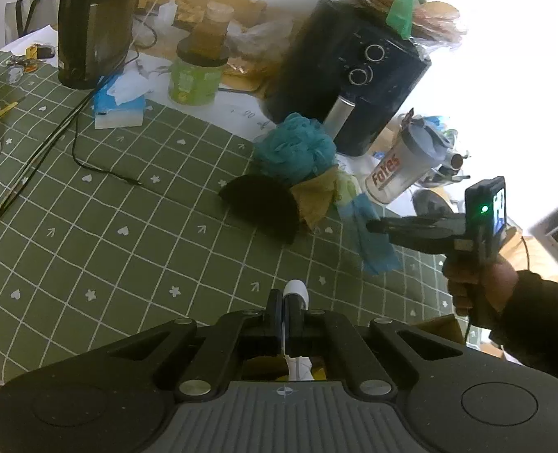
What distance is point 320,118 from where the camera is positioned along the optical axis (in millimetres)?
515

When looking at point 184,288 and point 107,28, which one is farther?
point 107,28

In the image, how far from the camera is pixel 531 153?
75.7cm

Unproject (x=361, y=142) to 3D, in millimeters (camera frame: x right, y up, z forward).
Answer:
(164, 169, 579)

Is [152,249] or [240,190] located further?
[240,190]

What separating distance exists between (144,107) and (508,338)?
61.1 centimetres

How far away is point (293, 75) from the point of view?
0.495m

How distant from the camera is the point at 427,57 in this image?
0.430m

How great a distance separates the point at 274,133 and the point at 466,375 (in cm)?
43.8

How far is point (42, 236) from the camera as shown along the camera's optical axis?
0.301 meters

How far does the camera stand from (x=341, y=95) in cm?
46.5

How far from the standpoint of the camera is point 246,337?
9.0 cm

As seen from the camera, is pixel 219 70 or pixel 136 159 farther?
pixel 219 70

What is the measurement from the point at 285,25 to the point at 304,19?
6.5 centimetres

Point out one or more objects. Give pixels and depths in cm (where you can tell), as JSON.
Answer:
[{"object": "green tub", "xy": [194, 76], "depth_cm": 45.6}, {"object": "green checked tablecloth", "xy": [122, 216], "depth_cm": 36.3}, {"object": "black cable", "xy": [77, 161]}, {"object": "light blue printed packet", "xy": [373, 245]}, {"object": "dark kettle", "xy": [94, 20], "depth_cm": 34.7}, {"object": "tan cloth", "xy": [315, 196], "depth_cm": 48.3}]

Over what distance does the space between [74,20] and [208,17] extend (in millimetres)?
227

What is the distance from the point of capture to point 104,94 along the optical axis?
41.2 cm

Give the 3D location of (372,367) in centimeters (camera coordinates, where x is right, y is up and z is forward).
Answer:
(2.2, -3.3, 6.3)
